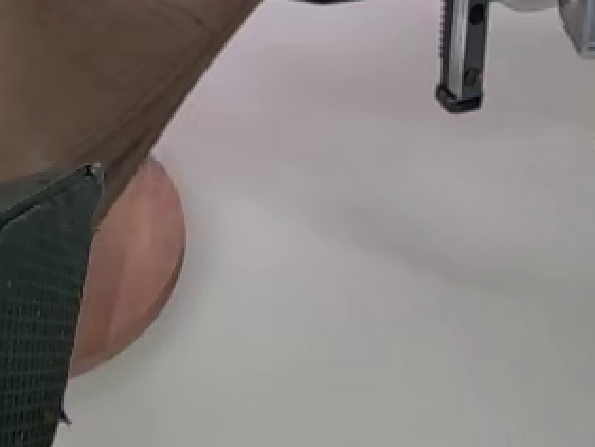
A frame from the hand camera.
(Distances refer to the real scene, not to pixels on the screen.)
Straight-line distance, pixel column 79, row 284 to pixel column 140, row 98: 6 in.
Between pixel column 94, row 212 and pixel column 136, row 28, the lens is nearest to pixel column 94, row 212.
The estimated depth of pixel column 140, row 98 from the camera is 9 in.
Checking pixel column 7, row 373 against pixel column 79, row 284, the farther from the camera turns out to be pixel column 79, row 284.
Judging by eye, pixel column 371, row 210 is 16 in from the camera.
